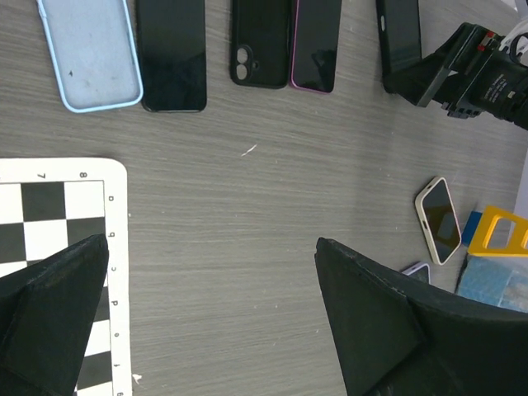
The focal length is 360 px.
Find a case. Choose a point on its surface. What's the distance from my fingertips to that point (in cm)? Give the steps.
Where the fingertips would meet: at (209, 243), depth ≈ 14.9 cm
Case: at (87, 24), depth ≈ 32.7 cm
Forward = object depth - fingertip depth = 32.7 - 14.9 = 17.8 cm
Right of the fingertips ≈ -11.7 cm
Down from the fingertips ≈ -18.0 cm
Straight-line distance = √(forward² + right² + down²) = √(17.8² + (-11.7)² + (-18.0)²) = 27.9 cm
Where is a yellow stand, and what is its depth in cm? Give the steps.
Pixel: (526, 227)
Opposite edges: (517, 257), (518, 216)
Size in the image = √((518 - 517)² + (257 - 216)²) = 41 px
Real size ≈ 7.0 cm
Distance = focal length · real size / size in the image = 360 · 7.0 / 41 = 61.5 cm
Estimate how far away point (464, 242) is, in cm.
66.2
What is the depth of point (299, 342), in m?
0.515
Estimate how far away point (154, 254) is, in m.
0.393
